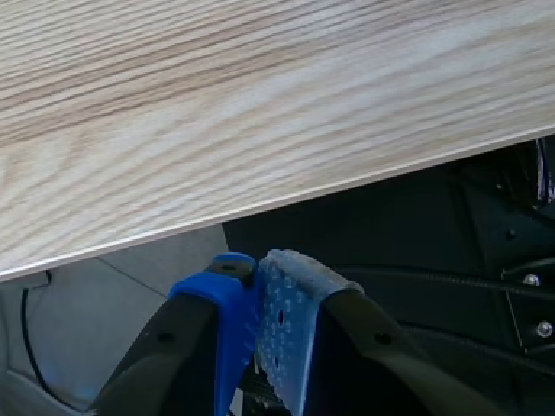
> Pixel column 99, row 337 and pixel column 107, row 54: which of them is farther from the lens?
Pixel column 99, row 337.
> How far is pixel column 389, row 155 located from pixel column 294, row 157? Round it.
1 inch.
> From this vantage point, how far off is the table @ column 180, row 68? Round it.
6 inches.
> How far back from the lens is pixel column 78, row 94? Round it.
6 inches.
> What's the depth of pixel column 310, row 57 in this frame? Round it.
6 inches.
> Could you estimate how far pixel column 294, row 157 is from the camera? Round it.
6 inches.
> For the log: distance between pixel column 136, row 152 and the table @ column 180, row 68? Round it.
1 inch.
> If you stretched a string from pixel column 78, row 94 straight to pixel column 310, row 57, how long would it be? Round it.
3 inches.
